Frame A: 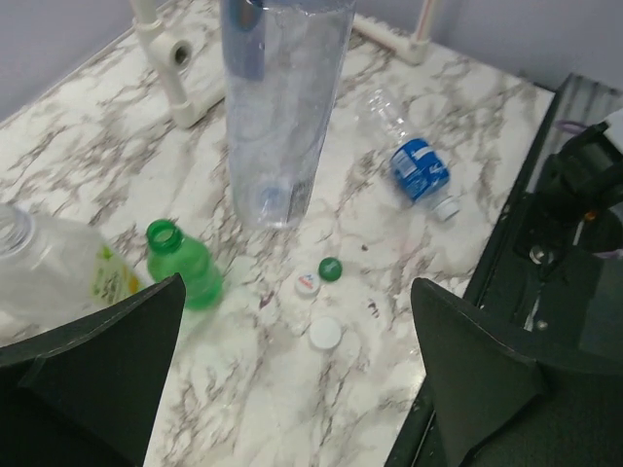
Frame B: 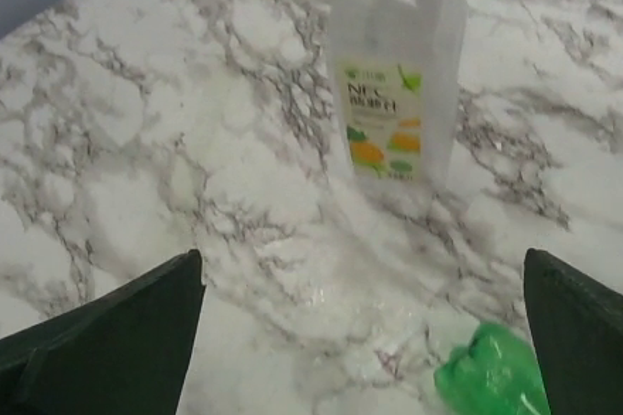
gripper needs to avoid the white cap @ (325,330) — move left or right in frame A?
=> Left
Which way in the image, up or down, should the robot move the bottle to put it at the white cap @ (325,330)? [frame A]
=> Down
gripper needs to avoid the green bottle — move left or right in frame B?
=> Left
